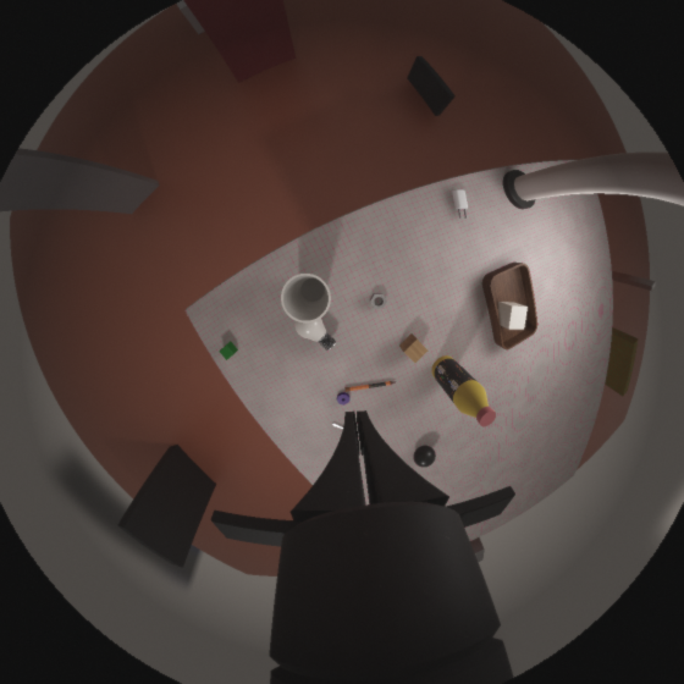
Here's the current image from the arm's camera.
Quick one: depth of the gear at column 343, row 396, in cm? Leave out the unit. 47.0
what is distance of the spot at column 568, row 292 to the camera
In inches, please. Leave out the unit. 16.1
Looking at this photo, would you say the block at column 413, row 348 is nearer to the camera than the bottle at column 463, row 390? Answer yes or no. no
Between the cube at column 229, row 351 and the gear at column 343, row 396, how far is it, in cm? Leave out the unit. 24.6
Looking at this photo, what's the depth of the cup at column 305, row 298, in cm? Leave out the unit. 40.7
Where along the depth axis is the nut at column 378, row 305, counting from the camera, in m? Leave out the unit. 0.406
